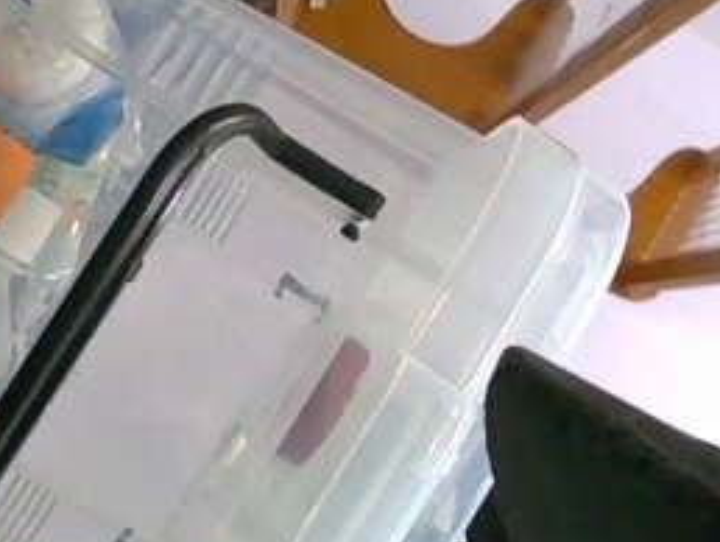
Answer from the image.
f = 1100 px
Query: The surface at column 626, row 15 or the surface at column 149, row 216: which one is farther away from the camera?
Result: the surface at column 626, row 15
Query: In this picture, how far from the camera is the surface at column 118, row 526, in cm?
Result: 17.1 centimeters
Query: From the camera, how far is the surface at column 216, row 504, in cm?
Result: 17.0 centimeters
